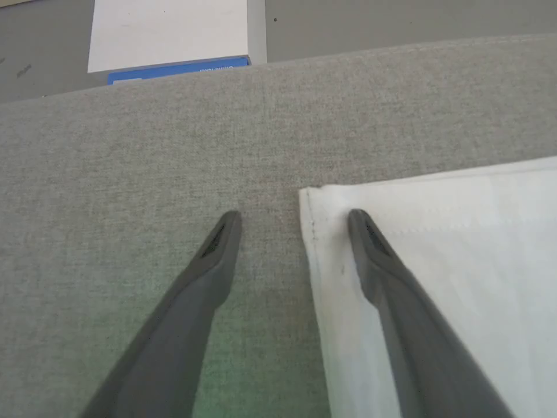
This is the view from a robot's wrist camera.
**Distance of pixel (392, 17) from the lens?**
About 46.5 cm from the camera.

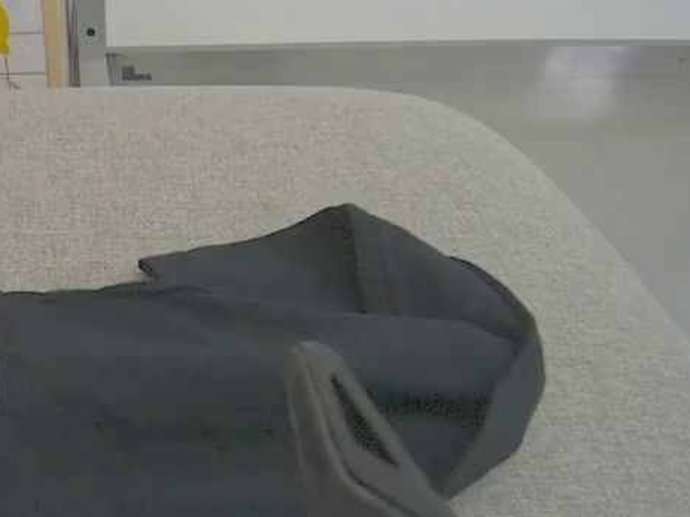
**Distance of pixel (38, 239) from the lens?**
About 27.1 cm from the camera.

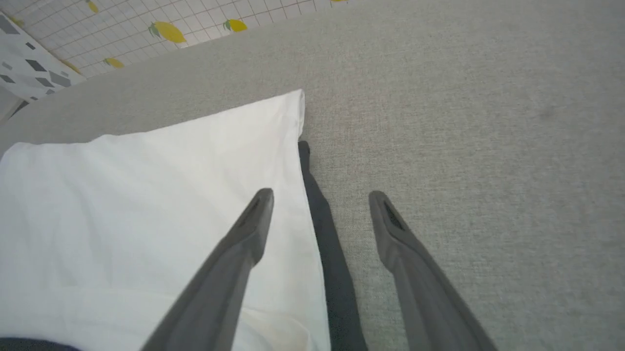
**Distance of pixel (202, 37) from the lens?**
About 79.6 cm from the camera.

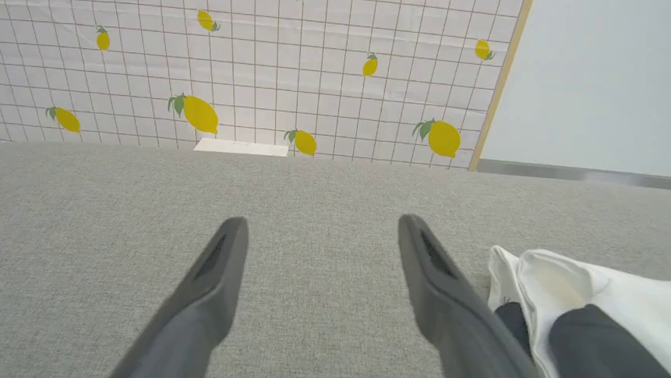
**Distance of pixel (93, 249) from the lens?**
About 26.2 cm from the camera.

